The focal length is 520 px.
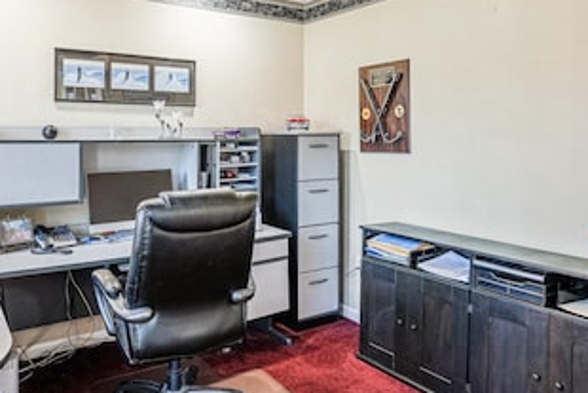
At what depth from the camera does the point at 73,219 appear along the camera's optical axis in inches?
125

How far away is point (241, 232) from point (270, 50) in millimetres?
2131

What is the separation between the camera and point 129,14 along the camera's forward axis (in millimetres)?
3300

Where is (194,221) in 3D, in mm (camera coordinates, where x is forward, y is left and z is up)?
(2147, 418, -93)

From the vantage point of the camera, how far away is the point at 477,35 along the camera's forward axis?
2935 millimetres

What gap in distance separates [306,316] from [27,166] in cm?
209

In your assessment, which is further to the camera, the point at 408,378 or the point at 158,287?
the point at 408,378

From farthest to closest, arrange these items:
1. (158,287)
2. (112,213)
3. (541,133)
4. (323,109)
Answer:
1. (323,109)
2. (112,213)
3. (541,133)
4. (158,287)

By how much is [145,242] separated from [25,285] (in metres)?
1.49

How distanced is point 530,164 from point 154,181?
2.23m

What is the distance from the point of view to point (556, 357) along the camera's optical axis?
2342 mm

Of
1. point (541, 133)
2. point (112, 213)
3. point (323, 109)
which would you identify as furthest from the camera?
point (323, 109)

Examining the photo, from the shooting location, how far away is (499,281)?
259 cm

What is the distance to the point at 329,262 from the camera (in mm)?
3824

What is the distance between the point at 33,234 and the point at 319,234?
6.10 feet

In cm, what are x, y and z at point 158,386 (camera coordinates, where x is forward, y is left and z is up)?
(267, 69, -93)

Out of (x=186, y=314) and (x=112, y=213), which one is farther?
(x=112, y=213)

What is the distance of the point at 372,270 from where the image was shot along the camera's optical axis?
10.6 ft

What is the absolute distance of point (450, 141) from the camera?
3.15 m

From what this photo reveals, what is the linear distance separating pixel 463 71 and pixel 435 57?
23cm

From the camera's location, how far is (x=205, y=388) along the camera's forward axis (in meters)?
2.74

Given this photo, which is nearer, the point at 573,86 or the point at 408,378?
the point at 573,86

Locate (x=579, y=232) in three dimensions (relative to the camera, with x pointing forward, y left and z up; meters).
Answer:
(2.59, -1.37, -0.16)
